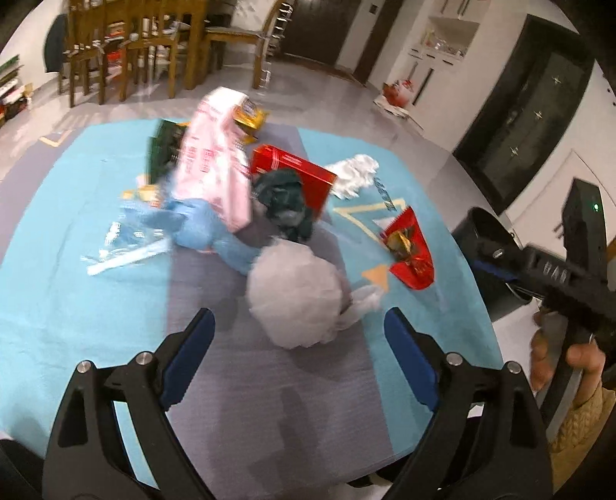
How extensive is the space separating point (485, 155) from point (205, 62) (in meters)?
2.674

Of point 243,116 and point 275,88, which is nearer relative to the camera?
point 243,116

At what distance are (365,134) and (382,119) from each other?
0.644 meters

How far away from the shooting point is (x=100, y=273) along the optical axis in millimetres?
153

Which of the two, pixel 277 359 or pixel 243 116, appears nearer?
pixel 277 359

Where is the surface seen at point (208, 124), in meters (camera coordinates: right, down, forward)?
(-0.066, -0.089, 0.144)

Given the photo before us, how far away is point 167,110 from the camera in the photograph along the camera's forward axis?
3.126 ft

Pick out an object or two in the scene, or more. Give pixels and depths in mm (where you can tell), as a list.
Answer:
- red box (315, 184): 219 mm
- blue rug (69, 308)
- crumpled white bag (297, 300): 146 mm

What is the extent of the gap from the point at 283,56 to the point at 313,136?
12.266ft

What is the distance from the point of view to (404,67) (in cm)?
203.2

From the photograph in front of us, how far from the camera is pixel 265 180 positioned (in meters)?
0.190

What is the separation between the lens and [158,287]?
0.552 ft

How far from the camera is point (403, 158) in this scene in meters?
1.325

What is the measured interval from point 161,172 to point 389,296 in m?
0.246

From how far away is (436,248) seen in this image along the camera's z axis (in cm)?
29.7

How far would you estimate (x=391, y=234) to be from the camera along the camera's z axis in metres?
0.261

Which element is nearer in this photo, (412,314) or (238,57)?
(412,314)

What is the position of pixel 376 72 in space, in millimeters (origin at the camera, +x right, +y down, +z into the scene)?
(1105, -2560, 2605)
